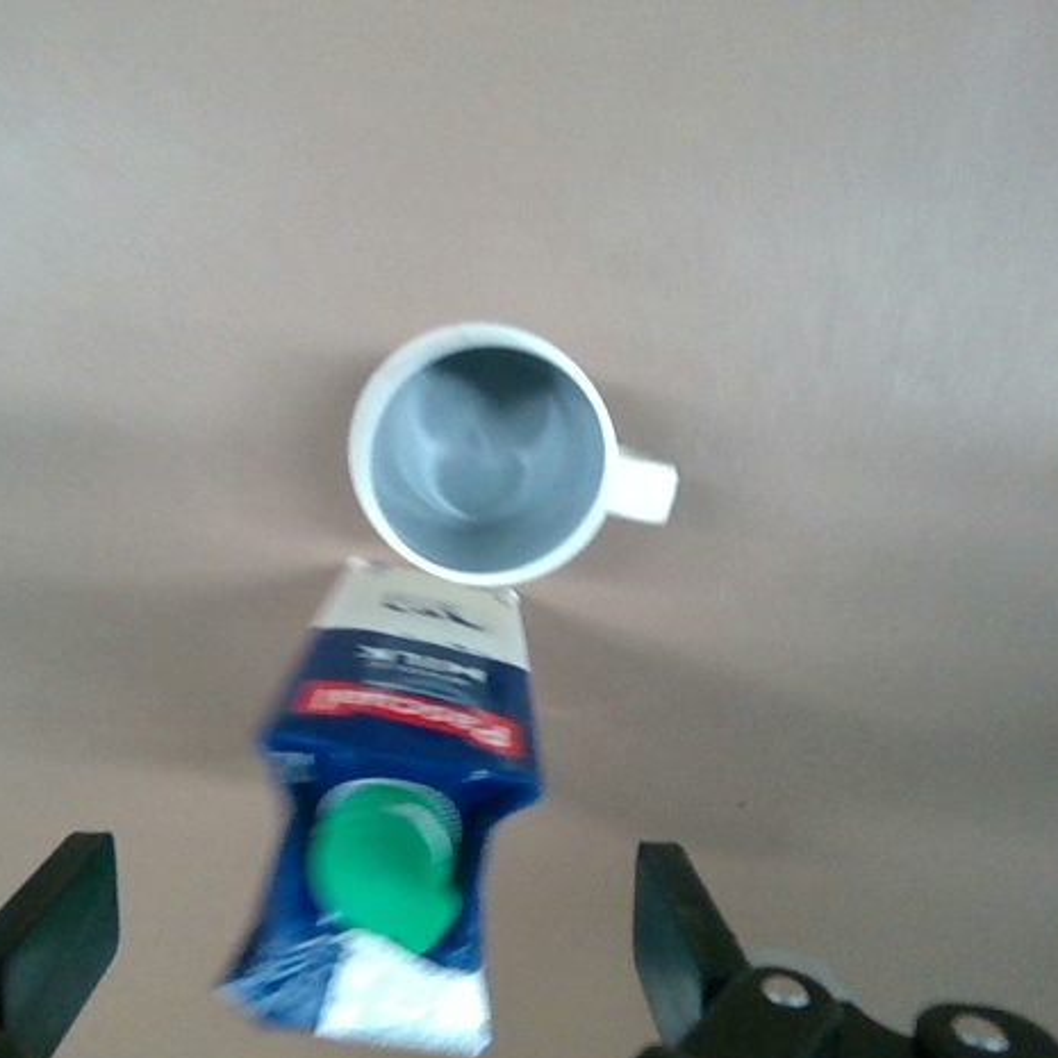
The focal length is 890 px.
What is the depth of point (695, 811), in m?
0.40
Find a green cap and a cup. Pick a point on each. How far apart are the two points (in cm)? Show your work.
Green cap: pixel (383, 840), depth ≈ 20.8 cm
Cup: pixel (488, 465), depth ≈ 37.1 cm
Difference across the image ≈ 11.1 cm
Depth difference = 37.1 - 20.8 = 16.3 cm
Distance = √(difference across the image² + depth difference²) = √(11.1² + 16.3²) = 19.7 cm
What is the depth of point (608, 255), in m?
0.35
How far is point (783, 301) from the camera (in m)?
0.35
